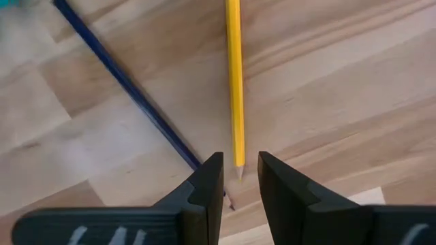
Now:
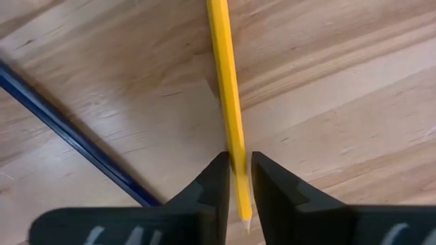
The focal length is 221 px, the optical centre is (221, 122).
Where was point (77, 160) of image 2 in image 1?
[131, 112]
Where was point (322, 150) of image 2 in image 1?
[320, 110]
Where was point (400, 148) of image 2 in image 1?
[386, 110]
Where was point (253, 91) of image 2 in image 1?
[265, 59]
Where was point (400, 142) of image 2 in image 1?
[386, 105]
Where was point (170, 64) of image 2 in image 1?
[205, 38]
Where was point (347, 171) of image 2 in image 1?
[341, 130]
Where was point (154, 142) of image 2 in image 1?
[189, 99]
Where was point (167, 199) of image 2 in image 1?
[195, 148]
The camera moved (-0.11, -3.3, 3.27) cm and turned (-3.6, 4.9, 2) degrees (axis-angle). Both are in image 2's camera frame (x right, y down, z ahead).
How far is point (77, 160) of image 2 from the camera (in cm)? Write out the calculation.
Match in image 1: (131, 112)
Lens distortion: small
Without the rotation = (131, 112) rotated by (3.6, -4.9, -2) degrees = (107, 101)
Disparity in y = 101 − 160 = -59 px
Pixels from centre = 101 − 122 = -21 px
Depth = (focal length × move down − pixels from centre × move ahead) ÷ disparity = (221 × (-3.3) − (-21) × 3.27) ÷ (-59) = (-729.3 − (-68.67)) ÷ (-59) = -660.63 ÷ (-59) = 11.2 cm
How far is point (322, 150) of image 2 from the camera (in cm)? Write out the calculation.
Match in image 1: (320, 110)
Lens distortion: small
Without the rotation = (320, 110) rotated by (3.6, -4.9, -2) degrees = (298, 94)
Disparity in y = 94 − 150 = -56 px
Pixels from centre = 94 − 122 = -28 px
Depth = (focal length × move down − pixels from centre × move ahead) ÷ disparity = (221 × (-3.3) − (-28) × 3.27) ÷ (-56) = (-729.3 − (-91.56)) ÷ (-56) = -637.74 ÷ (-56) = 11.4 cm
